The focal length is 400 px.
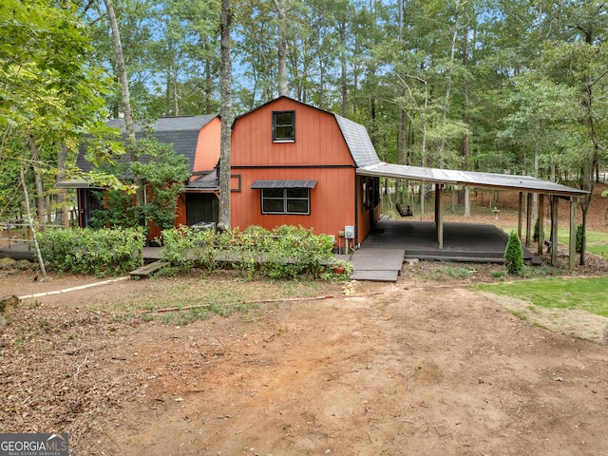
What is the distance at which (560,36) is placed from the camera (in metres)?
21.6

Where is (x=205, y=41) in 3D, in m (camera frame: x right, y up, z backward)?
(-6.13, 11.64, -25.23)

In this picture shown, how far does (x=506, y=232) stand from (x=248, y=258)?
1215 centimetres

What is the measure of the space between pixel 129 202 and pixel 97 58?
9333mm

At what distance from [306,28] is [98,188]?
14.1 m

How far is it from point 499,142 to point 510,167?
5.75ft

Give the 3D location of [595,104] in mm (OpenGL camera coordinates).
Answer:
(7627, 3222, -10602)

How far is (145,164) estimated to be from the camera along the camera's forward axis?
13984mm

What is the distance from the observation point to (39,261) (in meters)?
11.9

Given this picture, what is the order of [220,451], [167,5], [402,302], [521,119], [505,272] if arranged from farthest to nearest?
[167,5], [521,119], [505,272], [402,302], [220,451]

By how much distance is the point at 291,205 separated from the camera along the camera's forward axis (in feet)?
44.1

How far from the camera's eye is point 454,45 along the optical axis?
23.2 meters

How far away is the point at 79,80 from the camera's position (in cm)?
466

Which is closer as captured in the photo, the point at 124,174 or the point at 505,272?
the point at 505,272

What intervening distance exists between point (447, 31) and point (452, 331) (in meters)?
21.3

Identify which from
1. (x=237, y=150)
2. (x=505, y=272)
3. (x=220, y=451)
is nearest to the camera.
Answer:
(x=220, y=451)

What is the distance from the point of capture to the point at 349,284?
950cm

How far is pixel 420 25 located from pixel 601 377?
2495 centimetres

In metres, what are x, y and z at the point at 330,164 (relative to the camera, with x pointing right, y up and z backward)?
(0.84, 2.03, -13.02)

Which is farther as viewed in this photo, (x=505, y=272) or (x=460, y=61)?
(x=460, y=61)

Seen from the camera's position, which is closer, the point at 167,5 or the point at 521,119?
the point at 521,119

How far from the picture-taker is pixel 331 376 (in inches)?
197

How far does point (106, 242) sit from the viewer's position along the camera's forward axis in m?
11.6
